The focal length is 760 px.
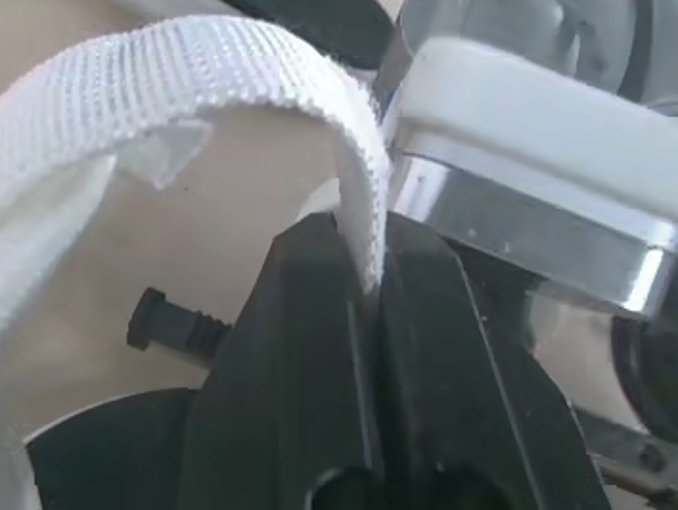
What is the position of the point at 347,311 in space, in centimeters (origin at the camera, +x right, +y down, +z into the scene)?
(0.1, 0.5, 6.9)

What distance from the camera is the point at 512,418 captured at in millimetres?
63

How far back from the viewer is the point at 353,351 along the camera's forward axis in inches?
2.58

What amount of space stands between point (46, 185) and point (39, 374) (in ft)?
0.452

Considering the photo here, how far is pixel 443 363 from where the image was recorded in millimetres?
65

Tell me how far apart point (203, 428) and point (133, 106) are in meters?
0.027

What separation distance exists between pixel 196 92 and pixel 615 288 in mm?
70

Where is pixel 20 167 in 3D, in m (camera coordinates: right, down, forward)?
(-0.026, -0.007, 0.059)

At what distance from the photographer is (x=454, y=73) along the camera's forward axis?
0.341ft

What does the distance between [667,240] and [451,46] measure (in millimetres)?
39

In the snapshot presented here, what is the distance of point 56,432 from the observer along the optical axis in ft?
0.508

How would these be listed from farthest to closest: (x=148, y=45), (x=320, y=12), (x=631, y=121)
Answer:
(x=320, y=12) → (x=631, y=121) → (x=148, y=45)

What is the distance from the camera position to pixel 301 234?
87 millimetres

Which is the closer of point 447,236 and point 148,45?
point 148,45

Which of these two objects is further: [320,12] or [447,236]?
[320,12]

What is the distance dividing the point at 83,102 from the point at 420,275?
38mm

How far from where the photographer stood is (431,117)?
104 millimetres

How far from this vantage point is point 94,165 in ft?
0.213

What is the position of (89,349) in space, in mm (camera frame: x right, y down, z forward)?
(-66, 25, 198)

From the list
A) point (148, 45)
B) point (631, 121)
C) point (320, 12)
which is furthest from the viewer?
point (320, 12)

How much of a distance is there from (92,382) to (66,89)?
147 mm

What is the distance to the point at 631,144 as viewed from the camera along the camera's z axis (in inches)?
4.09
